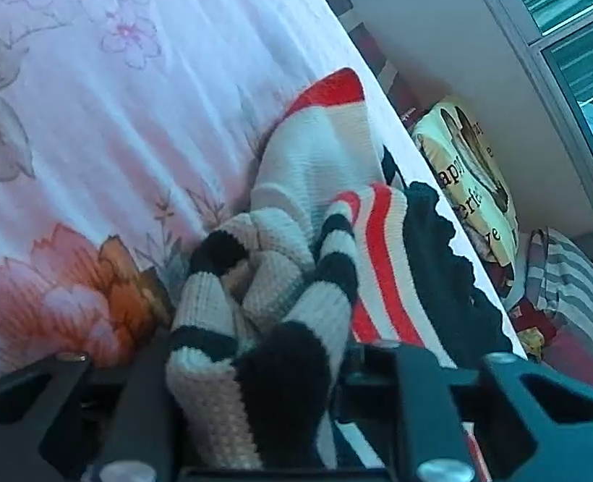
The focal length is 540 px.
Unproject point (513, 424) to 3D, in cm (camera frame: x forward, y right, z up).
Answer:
(7.6, 3.4, -2.9)

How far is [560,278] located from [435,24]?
0.871 meters

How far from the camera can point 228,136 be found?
19.6 cm

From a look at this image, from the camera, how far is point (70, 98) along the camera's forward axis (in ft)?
0.442

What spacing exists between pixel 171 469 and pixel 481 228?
1.177 meters

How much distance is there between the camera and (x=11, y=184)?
0.356 ft

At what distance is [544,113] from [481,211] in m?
0.703

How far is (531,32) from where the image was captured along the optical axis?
152.5cm

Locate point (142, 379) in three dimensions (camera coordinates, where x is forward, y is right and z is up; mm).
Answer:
(87, -26, -24)

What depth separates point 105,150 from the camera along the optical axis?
0.456 ft

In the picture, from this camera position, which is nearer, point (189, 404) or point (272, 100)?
point (189, 404)

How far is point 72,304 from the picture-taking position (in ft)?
0.364

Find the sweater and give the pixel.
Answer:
(374,273)

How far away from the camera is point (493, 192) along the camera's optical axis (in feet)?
4.440

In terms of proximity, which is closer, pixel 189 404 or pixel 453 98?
pixel 189 404

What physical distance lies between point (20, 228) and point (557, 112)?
1.814 meters

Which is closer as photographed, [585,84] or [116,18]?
[116,18]

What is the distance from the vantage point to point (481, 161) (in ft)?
4.657
